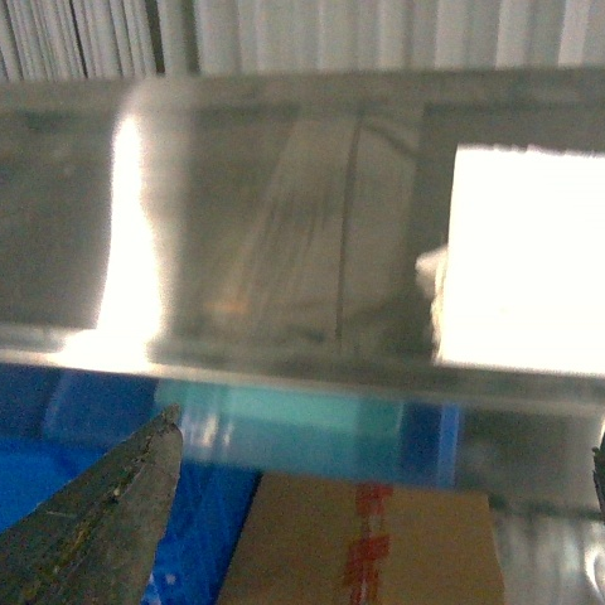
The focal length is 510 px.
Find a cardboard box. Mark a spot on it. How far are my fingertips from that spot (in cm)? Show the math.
Where the fingertips would meet: at (384, 427), depth ≈ 10.1 cm
Cardboard box: at (323, 541), depth ≈ 72.7 cm
Ahead = object depth - fingertip depth = 72.7 - 10.1 = 62.6 cm
Right of the fingertips ≈ -3.3 cm
Down from the fingertips ≈ 30.7 cm
Total distance = √(ahead² + right² + down²) = √(62.6² + (-3.3)² + 30.7²) = 69.8 cm
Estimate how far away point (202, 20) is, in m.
1.335
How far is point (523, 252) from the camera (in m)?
0.277
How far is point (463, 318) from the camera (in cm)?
25.3
